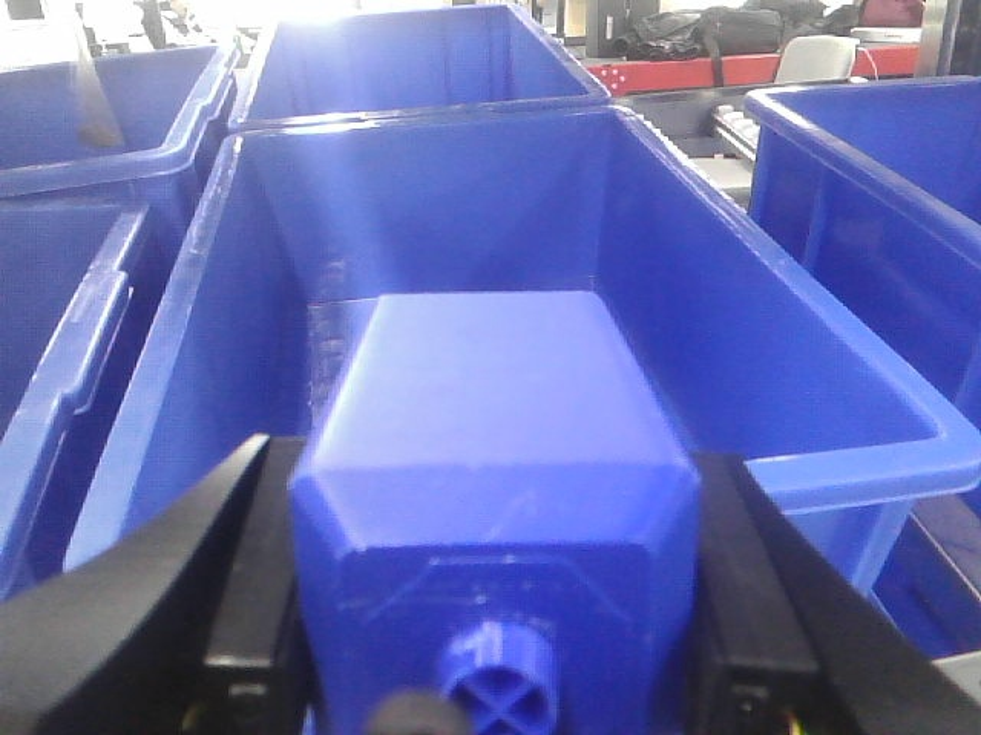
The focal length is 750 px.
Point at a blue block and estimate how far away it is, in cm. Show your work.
Location: (495, 498)
Edges: (295, 513), (696, 513)
Size in pixels = 696 - 295 = 401 px
True size ≈ 4.1 cm
Depth = focal length × true size / size in pixels = 750 × 4.1 / 401 = 7.7 cm
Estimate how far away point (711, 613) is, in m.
0.08
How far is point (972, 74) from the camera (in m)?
1.06
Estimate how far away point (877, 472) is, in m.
0.31
